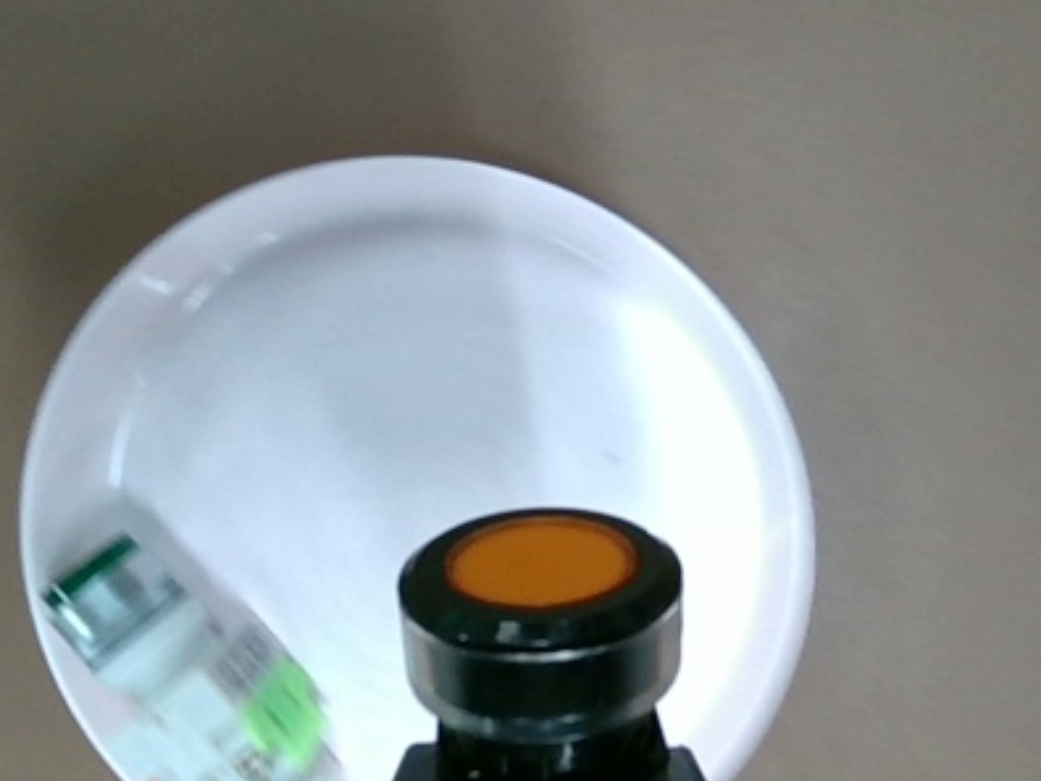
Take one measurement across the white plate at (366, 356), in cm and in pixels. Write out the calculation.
Actual size: about 18.1 cm
Edge pixels: (22, 549), (794, 434)
Size in pixels = sqrt((794 - 22)^2 + (549 - 434)^2) = 781 px
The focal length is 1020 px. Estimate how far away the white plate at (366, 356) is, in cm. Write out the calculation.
Distance from the camera = focal length * actual size / size in pixels = 1020 * 18.1 / 781 = 23.6 cm
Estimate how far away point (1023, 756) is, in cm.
27.6
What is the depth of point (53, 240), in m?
0.24
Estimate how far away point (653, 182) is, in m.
0.24
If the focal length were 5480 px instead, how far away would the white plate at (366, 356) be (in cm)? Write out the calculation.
Distance from the camera = focal length * actual size / size in pixels = 5480 * 18.1 / 781 = 127.0 cm
